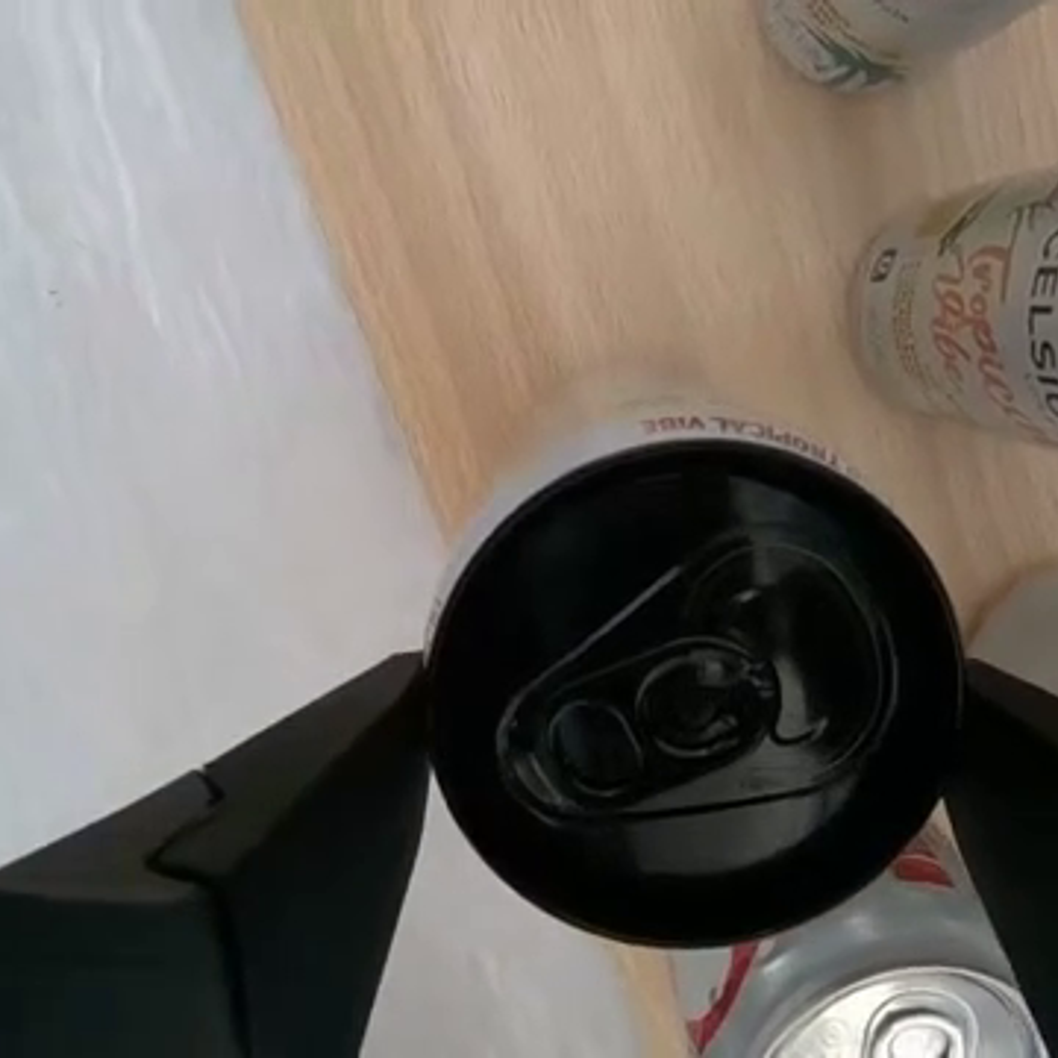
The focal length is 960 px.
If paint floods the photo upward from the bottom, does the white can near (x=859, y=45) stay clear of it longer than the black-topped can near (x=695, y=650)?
yes
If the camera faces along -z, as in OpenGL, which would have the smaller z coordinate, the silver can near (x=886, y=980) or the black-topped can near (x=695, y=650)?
the silver can
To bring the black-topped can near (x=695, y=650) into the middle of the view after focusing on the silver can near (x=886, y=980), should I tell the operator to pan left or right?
left
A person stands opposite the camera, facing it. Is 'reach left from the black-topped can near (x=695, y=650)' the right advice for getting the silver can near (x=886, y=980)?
yes
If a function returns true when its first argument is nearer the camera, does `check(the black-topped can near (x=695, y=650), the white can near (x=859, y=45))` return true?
yes
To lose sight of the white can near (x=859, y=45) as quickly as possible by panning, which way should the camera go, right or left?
left
